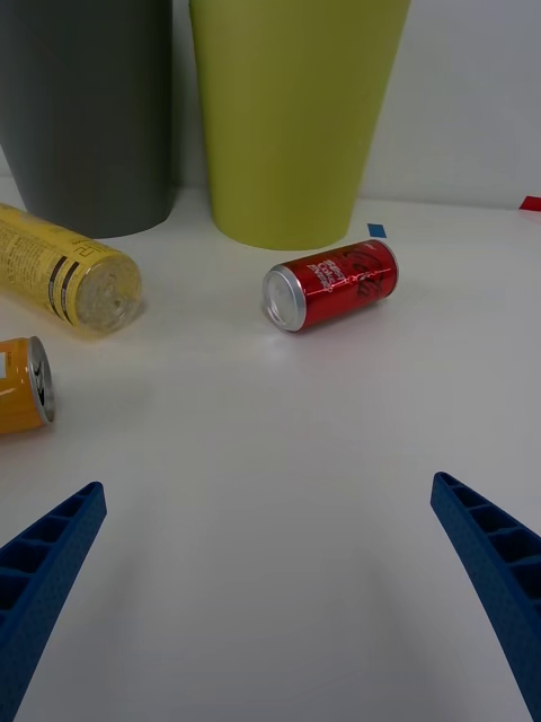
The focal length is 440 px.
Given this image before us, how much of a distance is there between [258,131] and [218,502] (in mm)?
315

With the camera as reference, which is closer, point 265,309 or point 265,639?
point 265,639

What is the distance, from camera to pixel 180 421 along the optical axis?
0.900ft

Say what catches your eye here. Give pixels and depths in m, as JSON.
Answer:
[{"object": "red can", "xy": [333, 283], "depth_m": 0.333}, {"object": "yellow bottle", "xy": [67, 276], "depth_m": 0.295}]

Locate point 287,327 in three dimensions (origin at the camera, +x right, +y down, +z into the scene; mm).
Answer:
(15, -26, 343)

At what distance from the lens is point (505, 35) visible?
48.2 centimetres

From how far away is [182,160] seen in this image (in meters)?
0.554

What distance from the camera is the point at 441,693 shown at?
0.571 ft

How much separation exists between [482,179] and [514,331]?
0.309 meters

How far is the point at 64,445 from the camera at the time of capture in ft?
0.835

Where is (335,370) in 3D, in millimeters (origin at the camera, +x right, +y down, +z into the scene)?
(48, 6, 321)

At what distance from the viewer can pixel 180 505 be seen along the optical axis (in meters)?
0.230

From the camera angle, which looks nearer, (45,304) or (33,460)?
(33,460)

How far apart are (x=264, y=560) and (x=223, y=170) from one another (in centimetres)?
36.2

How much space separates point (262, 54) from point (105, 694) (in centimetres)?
40.9

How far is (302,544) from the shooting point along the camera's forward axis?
0.218 m

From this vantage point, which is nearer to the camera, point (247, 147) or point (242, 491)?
point (242, 491)

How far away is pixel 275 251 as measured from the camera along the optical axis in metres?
0.460
